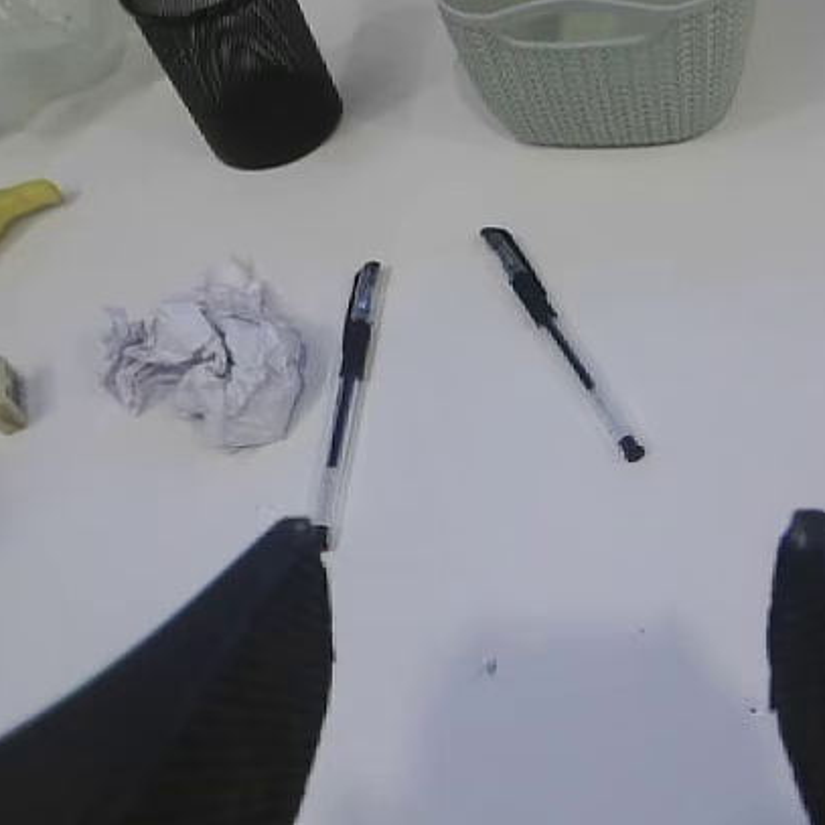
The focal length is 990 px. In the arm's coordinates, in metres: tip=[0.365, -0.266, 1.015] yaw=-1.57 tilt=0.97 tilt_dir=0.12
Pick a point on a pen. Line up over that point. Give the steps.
Pen: at (528, 286)
Spot straight below the gripper: (663, 787)
Error right in the image: about -0.048 m
Error up in the image: about 0.216 m
Image right, in the arm's axes = (cos(yaw), sin(yaw)) = (cos(-1.57), sin(-1.57)) = (0.001, -1.000)
Image up, in the arm's axes = (-sin(yaw), cos(yaw)) = (1.000, 0.001)
Move = error right * image right + error up * image up = -0.048 * (0.001, -1.000) + 0.216 * (1.000, 0.001) = (0.216, 0.048) m
Goal = tip + move = (0.365, -0.266) + (0.216, 0.048) = (0.581, -0.218) m
Distance to move = sqrt(0.216^2 + 0.048^2) = 0.221 m
Lined up before moving (within 0.02 m)? 0.221 >= 0.02, so no
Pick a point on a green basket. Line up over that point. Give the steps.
Green basket: at (598, 3)
Spot straight below the gripper: (663, 787)
Error right in the image: about -0.001 m
Error up in the image: about 0.301 m
Image right, in the arm's axes = (cos(yaw), sin(yaw)) = (cos(-1.57), sin(-1.57)) = (0.001, -1.000)
Image up, in the arm's axes = (-sin(yaw), cos(yaw)) = (1.000, 0.001)
Move = error right * image right + error up * image up = -0.001 * (0.001, -1.000) + 0.301 * (1.000, 0.001) = (0.301, 0.001) m
Goal = tip + move = (0.365, -0.266) + (0.301, 0.001) = (0.666, -0.265) m
Distance to move = sqrt(0.301^2 + 0.001^2) = 0.301 m
Lined up before moving (within 0.02 m)? 0.301 >= 0.02, so no
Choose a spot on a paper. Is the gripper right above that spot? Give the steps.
Paper: at (215, 353)
Spot straight below the gripper: (663, 787)
Error right in the image: about -0.180 m
Error up in the image: about 0.177 m
Image right, in the arm's axes = (cos(yaw), sin(yaw)) = (cos(-1.57), sin(-1.57)) = (0.001, -1.000)
Image up, in the arm's axes = (-sin(yaw), cos(yaw)) = (1.000, 0.001)
Move = error right * image right + error up * image up = -0.180 * (0.001, -1.000) + 0.177 * (1.000, 0.001) = (0.177, 0.180) m
Goal = tip + move = (0.365, -0.266) + (0.177, 0.180) = (0.542, -0.086) m
Distance to move = sqrt(0.177^2 + 0.180^2) = 0.252 m
Lined up (within 0.02 m)? 0.252 >= 0.02, so no
